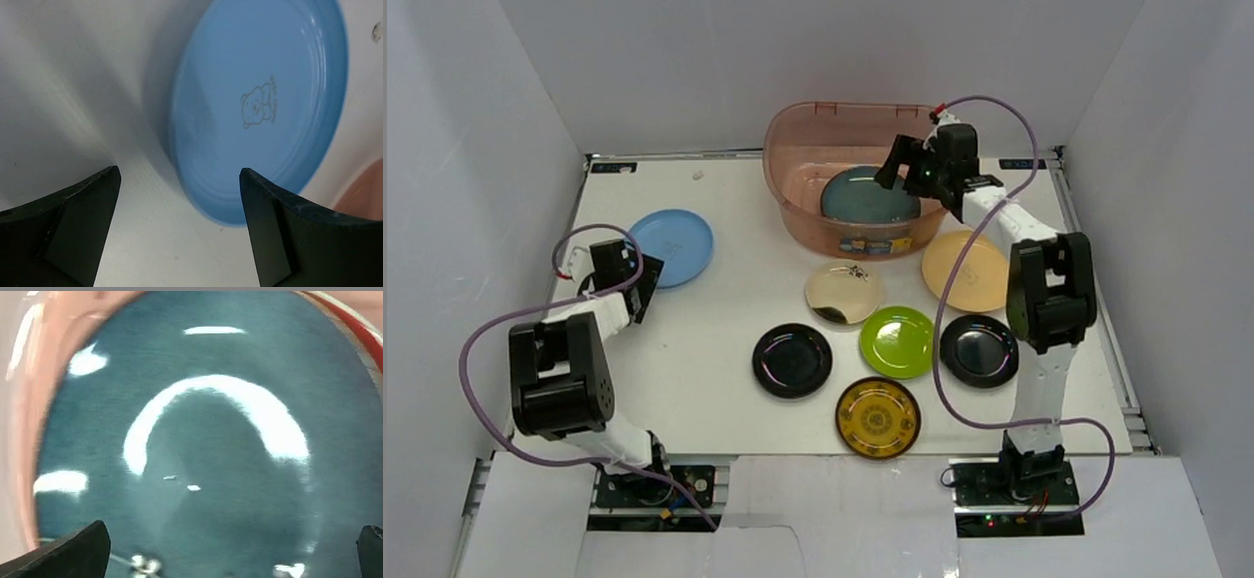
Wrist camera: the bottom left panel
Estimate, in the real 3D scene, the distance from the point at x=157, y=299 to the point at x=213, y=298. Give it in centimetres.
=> 3.2
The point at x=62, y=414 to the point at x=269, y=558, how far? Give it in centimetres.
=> 14.3
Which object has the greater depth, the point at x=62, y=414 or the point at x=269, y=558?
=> point at x=62, y=414
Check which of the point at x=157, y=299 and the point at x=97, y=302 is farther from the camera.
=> point at x=97, y=302
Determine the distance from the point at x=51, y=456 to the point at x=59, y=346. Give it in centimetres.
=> 10.5
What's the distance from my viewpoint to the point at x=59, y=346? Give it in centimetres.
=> 33.6
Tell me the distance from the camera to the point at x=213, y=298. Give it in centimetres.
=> 21.0
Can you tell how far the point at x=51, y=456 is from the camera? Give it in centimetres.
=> 26.5
